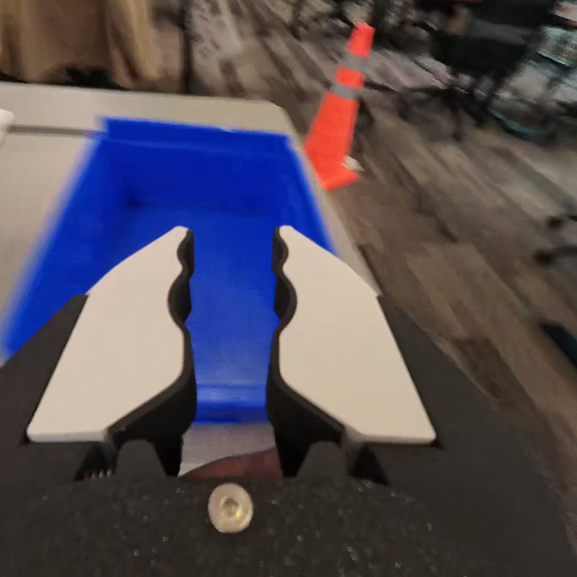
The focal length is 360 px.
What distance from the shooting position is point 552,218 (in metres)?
2.079

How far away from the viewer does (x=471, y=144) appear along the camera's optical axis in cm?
266.2

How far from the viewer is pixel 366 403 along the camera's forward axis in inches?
2.85

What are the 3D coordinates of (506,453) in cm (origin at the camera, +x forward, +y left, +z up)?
(6.9, -3.5, -2.7)

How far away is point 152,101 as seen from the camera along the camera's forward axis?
61.0 cm

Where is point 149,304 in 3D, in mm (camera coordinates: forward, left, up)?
(86, 35, -4)

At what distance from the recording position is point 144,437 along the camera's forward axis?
2.63 inches

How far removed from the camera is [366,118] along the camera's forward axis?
8.634ft

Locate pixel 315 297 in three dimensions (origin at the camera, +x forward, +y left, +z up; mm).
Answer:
(96, -6, -2)

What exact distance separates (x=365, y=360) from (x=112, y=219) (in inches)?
14.73

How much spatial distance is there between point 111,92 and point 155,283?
27.26 inches

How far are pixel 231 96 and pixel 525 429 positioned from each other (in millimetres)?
2396

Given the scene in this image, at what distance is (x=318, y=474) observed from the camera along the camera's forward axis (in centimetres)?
6.0

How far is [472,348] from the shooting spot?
4.652 ft

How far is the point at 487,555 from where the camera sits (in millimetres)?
56

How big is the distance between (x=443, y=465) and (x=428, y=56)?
198.82 inches
